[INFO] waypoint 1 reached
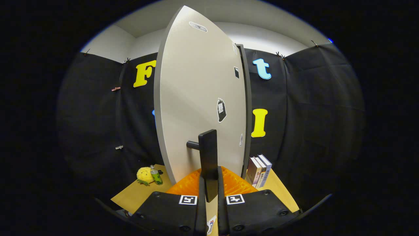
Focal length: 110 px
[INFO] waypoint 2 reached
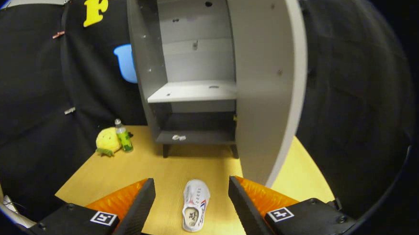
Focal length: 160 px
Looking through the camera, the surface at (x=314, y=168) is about 540 mm away.
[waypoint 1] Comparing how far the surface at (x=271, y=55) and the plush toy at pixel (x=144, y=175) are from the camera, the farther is the surface at (x=271, y=55).
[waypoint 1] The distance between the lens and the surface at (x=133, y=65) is 799 mm.
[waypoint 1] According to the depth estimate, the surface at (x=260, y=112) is 929 mm from the camera.
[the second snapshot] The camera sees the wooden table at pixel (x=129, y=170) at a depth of 626 mm.
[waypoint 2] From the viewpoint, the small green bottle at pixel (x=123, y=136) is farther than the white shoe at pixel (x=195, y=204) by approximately 318 mm.
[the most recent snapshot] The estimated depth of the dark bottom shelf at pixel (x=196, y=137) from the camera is 651 mm.
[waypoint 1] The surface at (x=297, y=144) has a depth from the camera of 780 mm.
